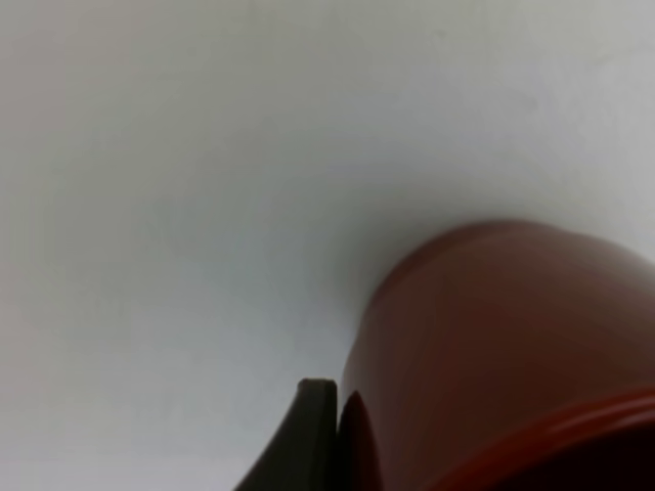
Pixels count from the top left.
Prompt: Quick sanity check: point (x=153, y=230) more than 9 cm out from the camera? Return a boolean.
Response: True

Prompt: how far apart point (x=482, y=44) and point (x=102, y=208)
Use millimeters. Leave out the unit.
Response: 90

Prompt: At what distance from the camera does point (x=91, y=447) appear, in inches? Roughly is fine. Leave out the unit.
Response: 6

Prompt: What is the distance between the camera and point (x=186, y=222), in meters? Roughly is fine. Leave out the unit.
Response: 0.14

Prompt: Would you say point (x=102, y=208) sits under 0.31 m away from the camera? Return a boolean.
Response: True

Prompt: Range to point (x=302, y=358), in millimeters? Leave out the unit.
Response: 151

